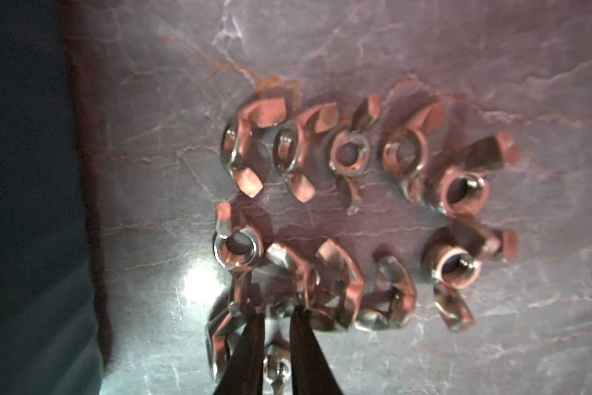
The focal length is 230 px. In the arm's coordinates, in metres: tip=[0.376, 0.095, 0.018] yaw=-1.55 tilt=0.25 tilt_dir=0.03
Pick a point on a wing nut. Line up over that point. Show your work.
Wing nut: at (276, 371)
Where the gripper would land: (275, 317)
Gap right in the image ≈ 0.001 m
Gap up in the image ≈ -0.025 m
Image right, in the arm's axes = (cos(yaw), sin(yaw)) = (cos(-1.55), sin(-1.55)) = (0.021, -1.000)
Image up, in the arm's axes = (-sin(yaw), cos(yaw)) = (1.000, 0.021)
Move = gap right * image right + gap up * image up = 0.001 * (0.021, -1.000) + (-0.025) * (1.000, 0.021) = (-0.025, -0.002) m
Goal = tip + move = (0.376, 0.095) + (-0.025, -0.002) = (0.351, 0.093) m
Distance to move = sqrt((-0.025)^2 + (-0.002)^2) = 0.025 m
Lined up already (within 0.02 m)? 0.025 >= 0.02, so no
